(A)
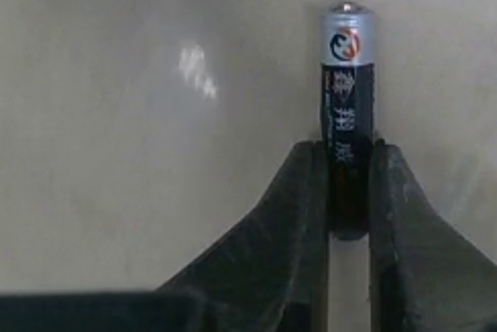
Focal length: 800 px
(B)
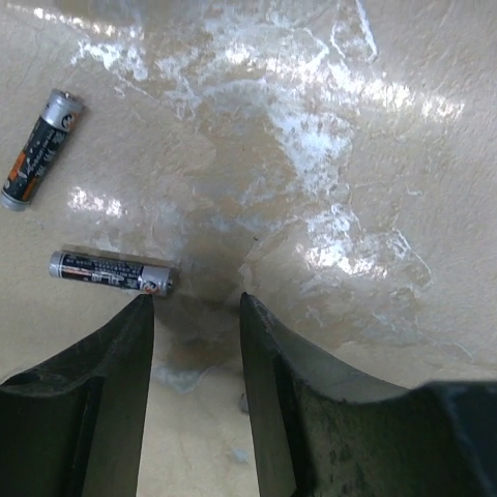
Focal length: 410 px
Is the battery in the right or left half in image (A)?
Right
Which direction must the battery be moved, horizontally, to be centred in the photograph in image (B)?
Right
